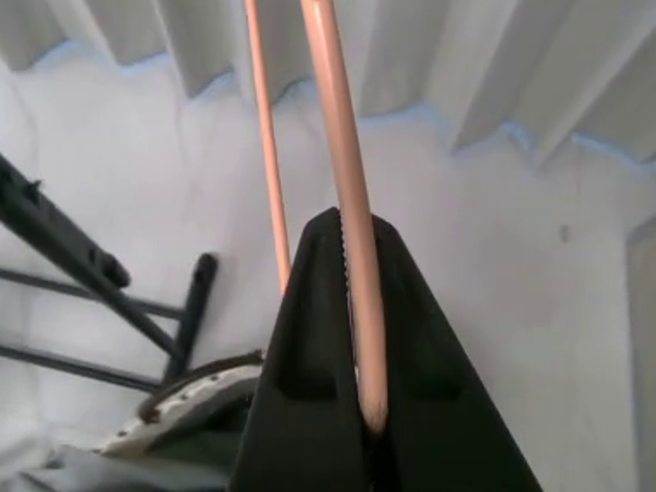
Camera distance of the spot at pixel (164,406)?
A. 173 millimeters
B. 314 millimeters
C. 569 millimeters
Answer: C
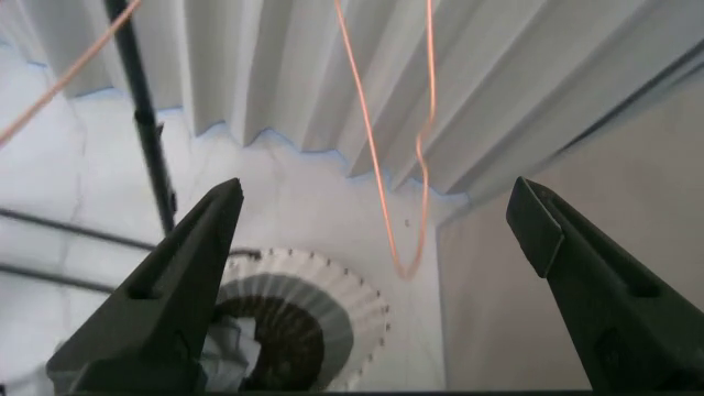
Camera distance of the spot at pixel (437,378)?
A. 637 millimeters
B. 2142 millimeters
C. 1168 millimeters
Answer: C
